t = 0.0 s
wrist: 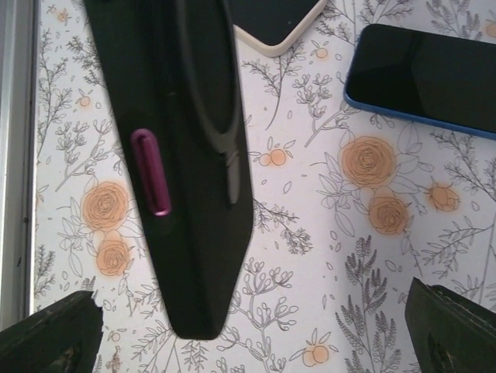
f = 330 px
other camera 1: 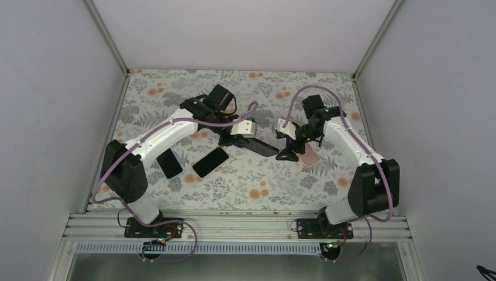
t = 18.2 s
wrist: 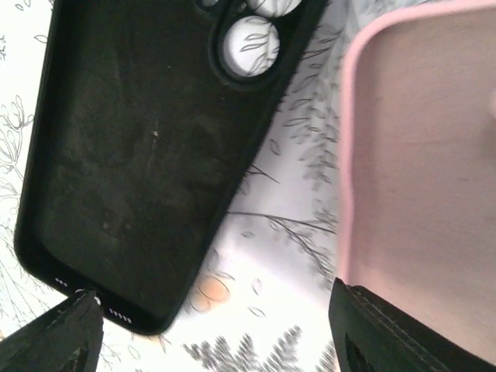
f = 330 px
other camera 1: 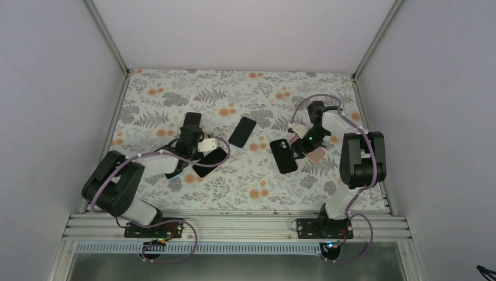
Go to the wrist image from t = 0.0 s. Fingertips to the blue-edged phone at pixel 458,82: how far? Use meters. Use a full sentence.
Measured from the fingertips, the blue-edged phone at pixel 458,82 is 0.231 m away.
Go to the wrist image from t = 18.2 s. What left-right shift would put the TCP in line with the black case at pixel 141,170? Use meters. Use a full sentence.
The lateral shift required before the jaws line up with the black case at pixel 141,170 is 0.030 m to the left.
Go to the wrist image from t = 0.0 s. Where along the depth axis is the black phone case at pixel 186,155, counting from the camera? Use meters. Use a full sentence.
The picture puts the black phone case at pixel 186,155 at a depth of 0.073 m.
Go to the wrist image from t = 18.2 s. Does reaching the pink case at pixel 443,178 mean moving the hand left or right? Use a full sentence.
In the photo, the pink case at pixel 443,178 is found to the right of the gripper.
